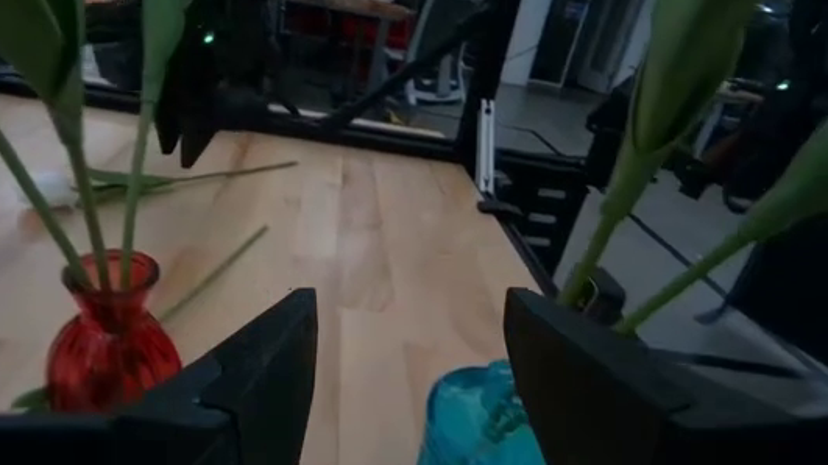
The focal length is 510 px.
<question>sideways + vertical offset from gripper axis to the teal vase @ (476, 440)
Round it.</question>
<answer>The move is 3 centimeters right and 9 centimeters down.</answer>
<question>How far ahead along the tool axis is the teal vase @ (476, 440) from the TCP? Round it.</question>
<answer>Looks like 6 centimeters.</answer>
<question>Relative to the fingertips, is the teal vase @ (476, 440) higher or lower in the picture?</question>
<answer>The teal vase @ (476, 440) is lower in the picture.</answer>
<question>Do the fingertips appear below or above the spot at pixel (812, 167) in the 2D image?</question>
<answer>The fingertips appear below the spot at pixel (812, 167) in the 2D image.</answer>
